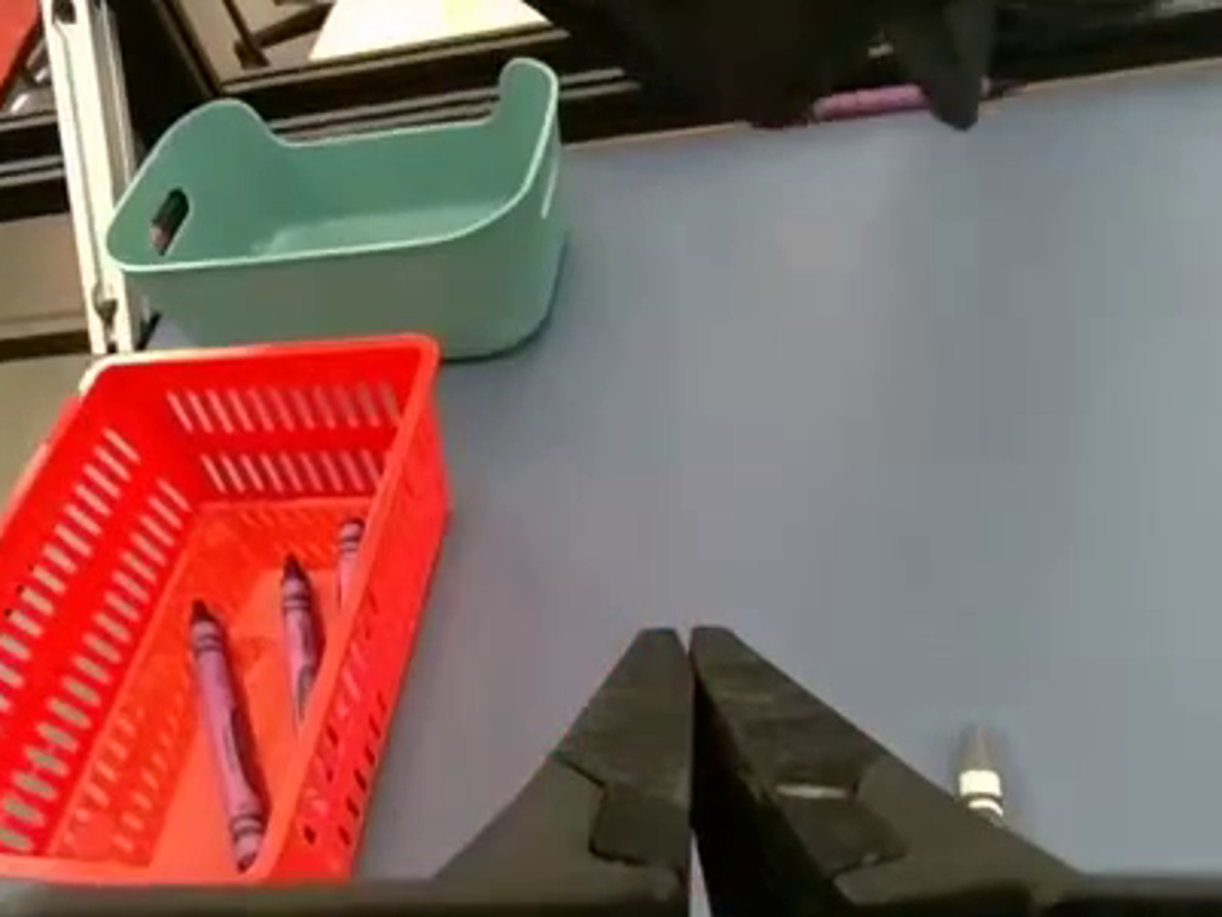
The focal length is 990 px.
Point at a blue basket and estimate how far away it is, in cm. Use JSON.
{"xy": [300, 278], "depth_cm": 30.9}
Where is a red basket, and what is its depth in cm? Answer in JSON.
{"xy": [28, 772], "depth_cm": 25.5}
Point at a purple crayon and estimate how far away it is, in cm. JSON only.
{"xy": [217, 702], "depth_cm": 26.9}
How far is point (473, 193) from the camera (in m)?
0.386
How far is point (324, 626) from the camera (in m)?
0.287
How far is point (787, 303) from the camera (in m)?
0.334
